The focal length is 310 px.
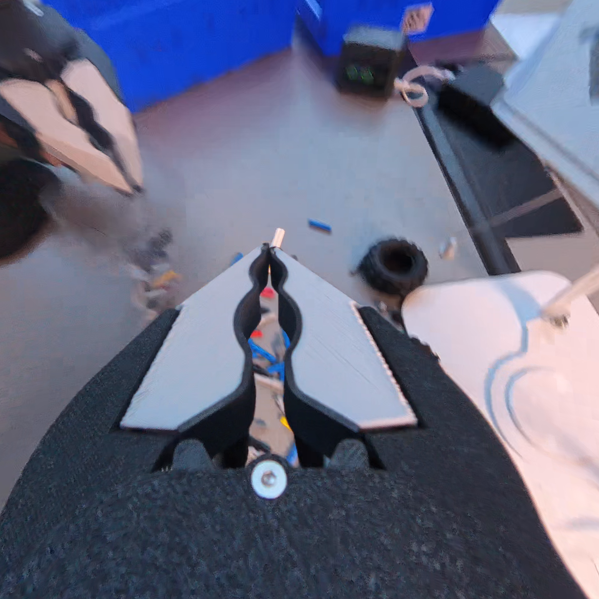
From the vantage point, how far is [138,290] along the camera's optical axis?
0.228 meters

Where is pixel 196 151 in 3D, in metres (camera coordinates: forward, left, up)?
(0.351, 0.124, 0.179)

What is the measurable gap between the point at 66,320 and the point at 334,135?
0.355m

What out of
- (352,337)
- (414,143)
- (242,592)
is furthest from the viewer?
(414,143)

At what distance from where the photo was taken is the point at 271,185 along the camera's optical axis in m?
0.339

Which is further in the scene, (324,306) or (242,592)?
(324,306)

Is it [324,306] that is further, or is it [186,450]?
[324,306]

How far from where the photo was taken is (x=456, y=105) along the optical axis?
389 mm

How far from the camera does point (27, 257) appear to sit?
0.934 feet

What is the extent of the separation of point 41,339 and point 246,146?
29.4 cm

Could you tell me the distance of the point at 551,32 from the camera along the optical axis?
0.540 ft

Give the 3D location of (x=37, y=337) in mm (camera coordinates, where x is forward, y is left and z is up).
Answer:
(257, 232, -32)

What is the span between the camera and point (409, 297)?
0.293 meters

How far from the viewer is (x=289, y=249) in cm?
30.9

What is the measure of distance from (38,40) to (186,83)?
8.88 inches

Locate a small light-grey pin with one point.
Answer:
(278, 237)

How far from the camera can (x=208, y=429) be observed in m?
0.067

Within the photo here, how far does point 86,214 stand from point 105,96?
15.3 cm
